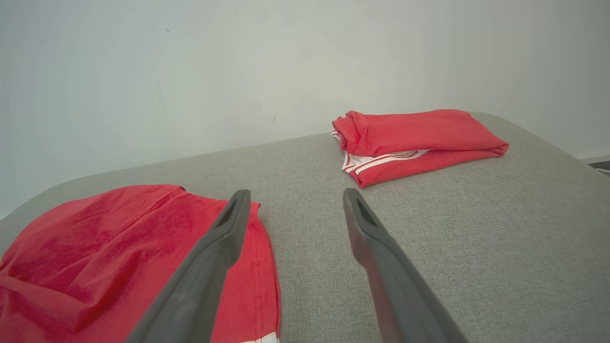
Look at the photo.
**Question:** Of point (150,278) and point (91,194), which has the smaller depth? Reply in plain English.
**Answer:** Pretty sure it's point (150,278).

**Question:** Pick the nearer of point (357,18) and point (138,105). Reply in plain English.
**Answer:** Point (357,18) is closer to the camera.

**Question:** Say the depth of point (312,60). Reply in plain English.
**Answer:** 51.1 cm from the camera.

